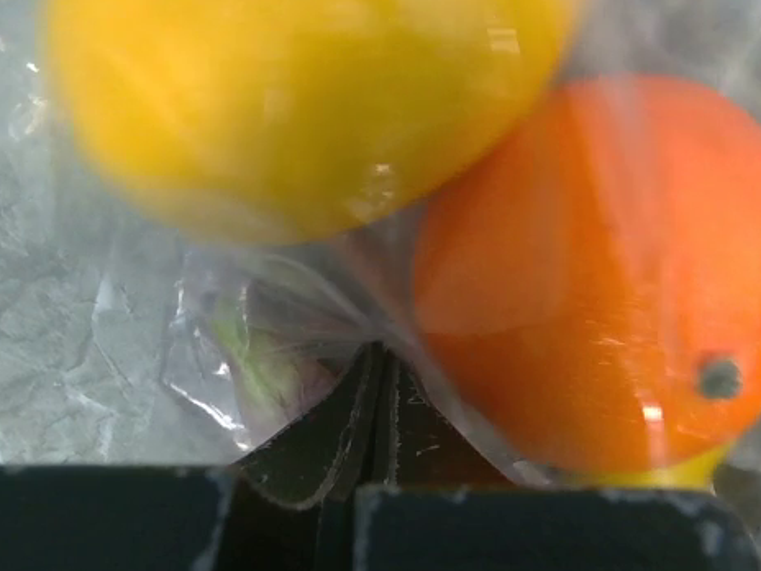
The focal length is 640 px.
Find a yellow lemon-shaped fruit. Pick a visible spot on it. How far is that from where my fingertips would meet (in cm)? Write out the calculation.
Where the fingertips would meet: at (387, 361), depth ~ 14.9 cm
Yellow lemon-shaped fruit: at (281, 59), depth ~ 11.7 cm
Ahead = object depth - fingertip depth = 11.7 - 14.9 = -3.2 cm
Right of the fingertips ~ -1.8 cm
Down from the fingertips ~ -5.9 cm
Total distance = sqrt(ahead**2 + right**2 + down**2) = sqrt((-3.2)**2 + (-1.8)**2 + (-5.9)**2) = 6.9 cm
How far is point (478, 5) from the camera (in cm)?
11.4
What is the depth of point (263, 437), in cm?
16.6
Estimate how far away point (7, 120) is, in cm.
13.2
